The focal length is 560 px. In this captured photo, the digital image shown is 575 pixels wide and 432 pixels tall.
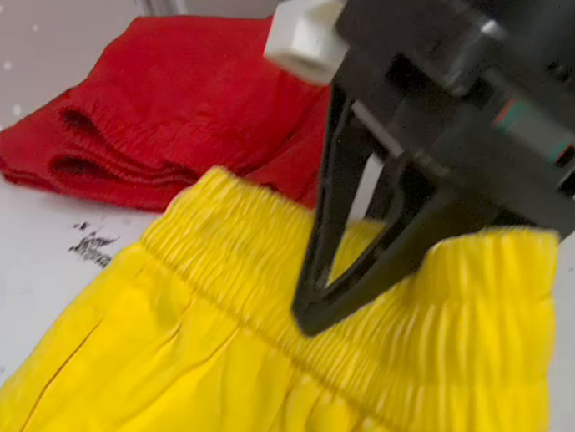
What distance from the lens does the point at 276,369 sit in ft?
0.64

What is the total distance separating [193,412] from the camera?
20.3 centimetres

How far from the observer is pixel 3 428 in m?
0.23

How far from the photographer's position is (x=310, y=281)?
0.631 feet

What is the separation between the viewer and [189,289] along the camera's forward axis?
231 mm

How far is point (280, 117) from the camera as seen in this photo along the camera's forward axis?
411mm

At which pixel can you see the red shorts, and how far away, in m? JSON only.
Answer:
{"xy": [174, 111], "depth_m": 0.437}

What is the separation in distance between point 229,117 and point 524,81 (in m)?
0.29

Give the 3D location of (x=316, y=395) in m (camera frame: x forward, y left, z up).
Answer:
(0.180, -0.009, -0.056)

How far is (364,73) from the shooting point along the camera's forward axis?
16.8 cm

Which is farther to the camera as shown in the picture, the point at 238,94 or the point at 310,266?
the point at 238,94

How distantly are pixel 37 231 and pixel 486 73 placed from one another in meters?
0.38

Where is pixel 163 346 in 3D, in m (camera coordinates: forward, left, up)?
(0.223, 0.051, -0.050)

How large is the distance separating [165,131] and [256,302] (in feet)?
0.76

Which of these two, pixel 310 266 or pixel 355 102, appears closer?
pixel 355 102

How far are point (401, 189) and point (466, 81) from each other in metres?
0.04

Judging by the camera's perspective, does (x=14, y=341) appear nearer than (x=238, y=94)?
Yes

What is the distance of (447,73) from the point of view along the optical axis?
12.4cm
